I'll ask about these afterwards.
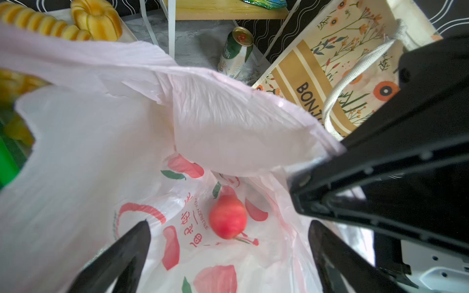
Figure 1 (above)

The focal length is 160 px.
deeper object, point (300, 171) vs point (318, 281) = point (318, 281)
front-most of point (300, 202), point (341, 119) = point (300, 202)
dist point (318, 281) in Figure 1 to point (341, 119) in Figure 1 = 25.5 centimetres
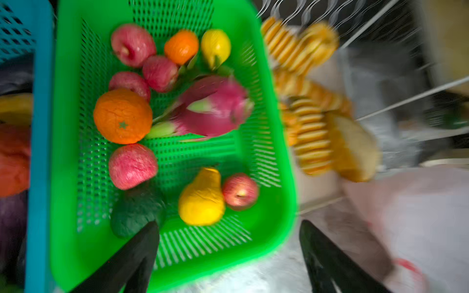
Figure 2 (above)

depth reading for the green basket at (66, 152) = 16.8 centimetres
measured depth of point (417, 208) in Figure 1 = 7.0 centimetres
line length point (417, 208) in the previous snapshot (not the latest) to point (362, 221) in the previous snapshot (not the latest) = 2.4 centimetres
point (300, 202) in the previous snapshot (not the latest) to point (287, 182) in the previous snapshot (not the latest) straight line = 1.0 centimetres
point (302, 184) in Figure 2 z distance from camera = 32.5 centimetres
